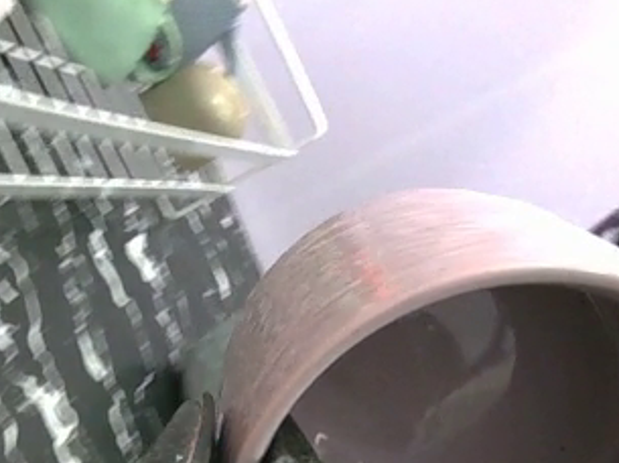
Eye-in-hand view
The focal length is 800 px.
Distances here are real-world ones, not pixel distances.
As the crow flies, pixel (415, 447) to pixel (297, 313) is 81 mm.
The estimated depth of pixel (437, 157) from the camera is 784 mm.
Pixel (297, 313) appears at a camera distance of 132 mm.
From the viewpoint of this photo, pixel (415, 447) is 196 mm away.
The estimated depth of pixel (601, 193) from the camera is 730 mm.
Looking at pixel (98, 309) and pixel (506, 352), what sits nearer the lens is pixel (506, 352).
